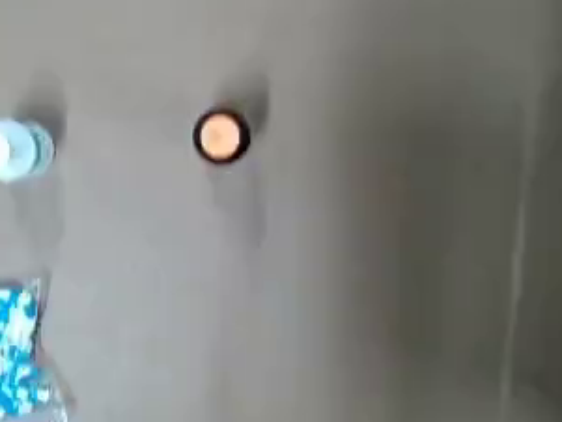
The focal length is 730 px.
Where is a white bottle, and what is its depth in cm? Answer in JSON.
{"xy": [12, 152], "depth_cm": 54.1}
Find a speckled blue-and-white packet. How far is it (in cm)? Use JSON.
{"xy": [0, 355], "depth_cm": 64.1}
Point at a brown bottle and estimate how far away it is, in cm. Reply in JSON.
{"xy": [219, 135], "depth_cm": 53.1}
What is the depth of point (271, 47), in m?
0.619
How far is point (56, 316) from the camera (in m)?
0.647
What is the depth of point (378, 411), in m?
0.654
